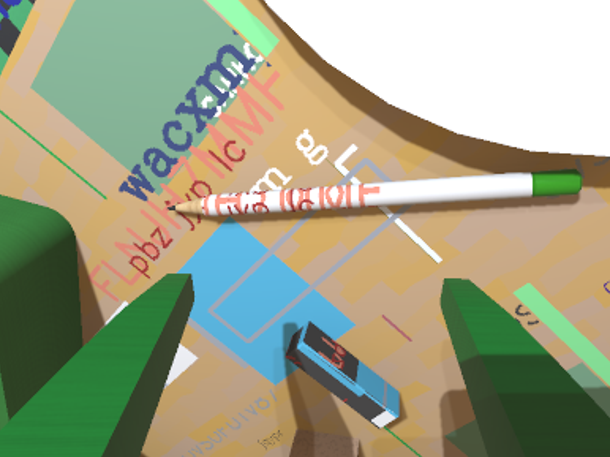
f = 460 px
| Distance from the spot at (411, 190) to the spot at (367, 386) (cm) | 9 |
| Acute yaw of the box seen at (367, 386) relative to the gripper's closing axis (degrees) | 39 |
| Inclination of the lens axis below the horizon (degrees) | 61 |
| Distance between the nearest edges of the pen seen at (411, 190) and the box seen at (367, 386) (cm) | 5 |
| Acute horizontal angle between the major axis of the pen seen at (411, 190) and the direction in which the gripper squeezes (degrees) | 9 |
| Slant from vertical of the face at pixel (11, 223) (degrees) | 0 |
